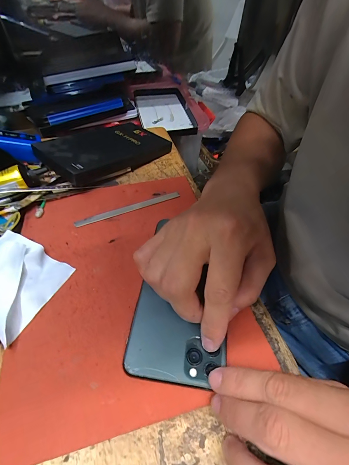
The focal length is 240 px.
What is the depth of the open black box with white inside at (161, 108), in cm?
52.2
